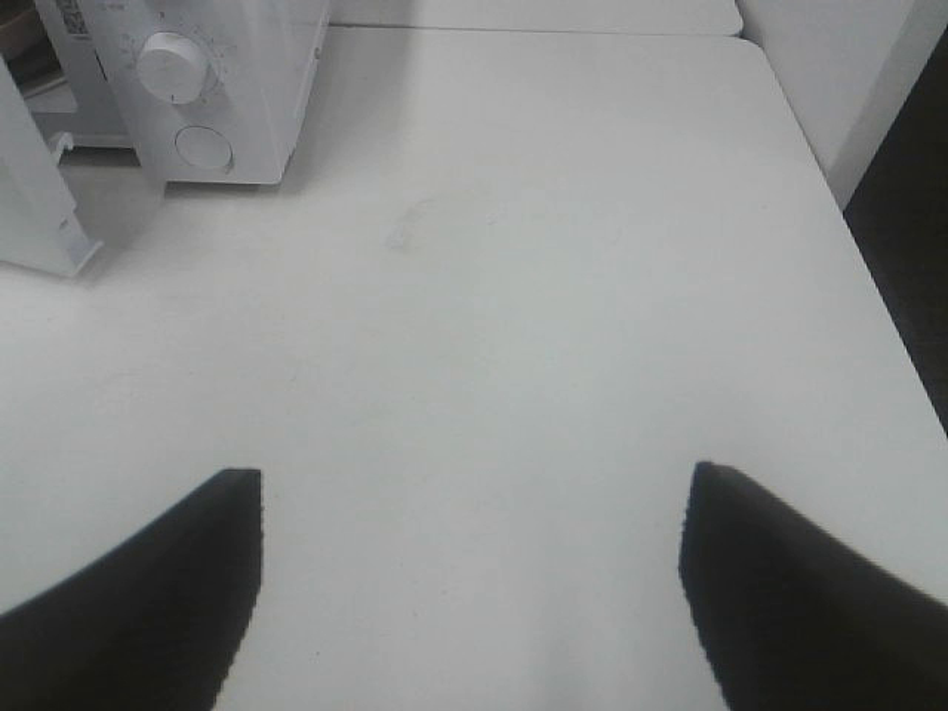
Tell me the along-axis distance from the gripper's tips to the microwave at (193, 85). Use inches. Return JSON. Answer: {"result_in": 14.1}
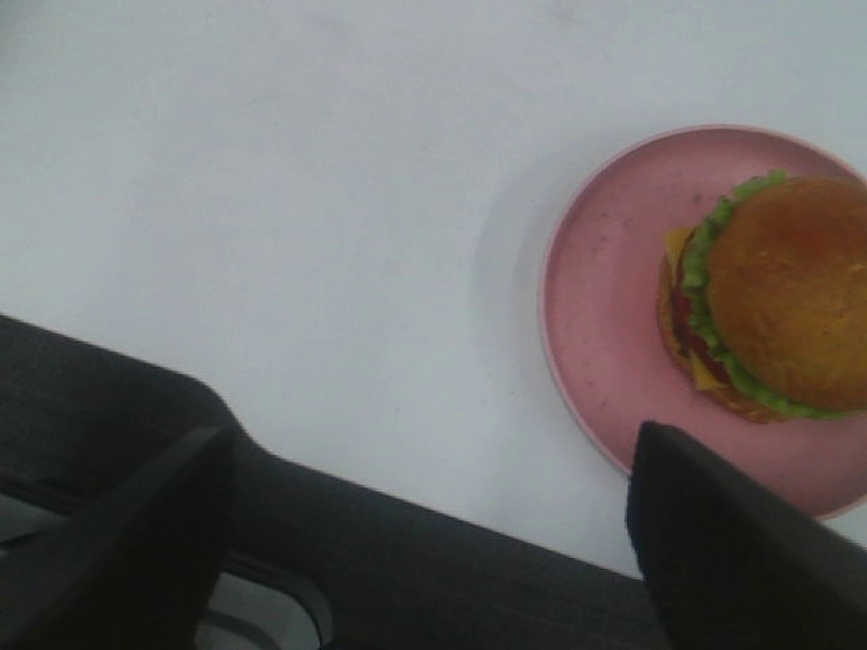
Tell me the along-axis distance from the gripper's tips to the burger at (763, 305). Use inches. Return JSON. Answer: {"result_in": 6.3}
